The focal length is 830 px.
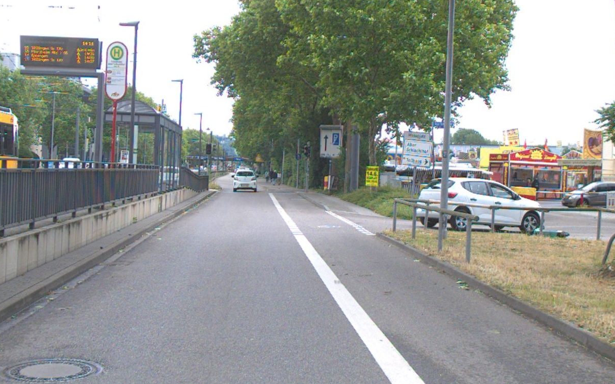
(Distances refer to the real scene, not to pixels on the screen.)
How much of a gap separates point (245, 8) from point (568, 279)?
45.1 metres

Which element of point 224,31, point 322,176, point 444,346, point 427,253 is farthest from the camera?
point 322,176

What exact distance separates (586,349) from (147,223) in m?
15.6

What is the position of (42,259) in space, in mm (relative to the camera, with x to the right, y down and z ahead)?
(-3773, 918, 11676)

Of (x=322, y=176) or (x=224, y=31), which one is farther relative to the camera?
(x=322, y=176)

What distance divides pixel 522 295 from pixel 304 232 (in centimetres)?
1122

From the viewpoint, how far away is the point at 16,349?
6.98 meters

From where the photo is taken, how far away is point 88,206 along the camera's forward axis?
51.0 ft

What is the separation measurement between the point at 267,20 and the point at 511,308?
39.5 metres

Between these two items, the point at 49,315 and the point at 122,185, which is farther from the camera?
the point at 122,185

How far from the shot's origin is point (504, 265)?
1332 cm

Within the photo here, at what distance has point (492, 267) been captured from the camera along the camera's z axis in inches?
510

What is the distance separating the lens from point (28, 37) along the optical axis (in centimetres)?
1702

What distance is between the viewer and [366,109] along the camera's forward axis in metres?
36.2

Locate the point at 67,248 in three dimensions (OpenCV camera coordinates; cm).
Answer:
(-387, 88, 1323)

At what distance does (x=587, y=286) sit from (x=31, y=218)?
7.56 metres

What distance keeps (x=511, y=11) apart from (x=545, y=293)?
44092mm

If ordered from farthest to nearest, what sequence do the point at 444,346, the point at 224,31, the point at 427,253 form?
the point at 224,31 > the point at 427,253 > the point at 444,346

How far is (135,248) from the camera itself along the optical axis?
53.0ft

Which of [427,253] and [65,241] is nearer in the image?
[65,241]

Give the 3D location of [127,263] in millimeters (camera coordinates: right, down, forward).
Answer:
(-3022, 1136, 13765)

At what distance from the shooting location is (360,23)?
3544 centimetres

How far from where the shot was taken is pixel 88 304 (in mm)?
9314
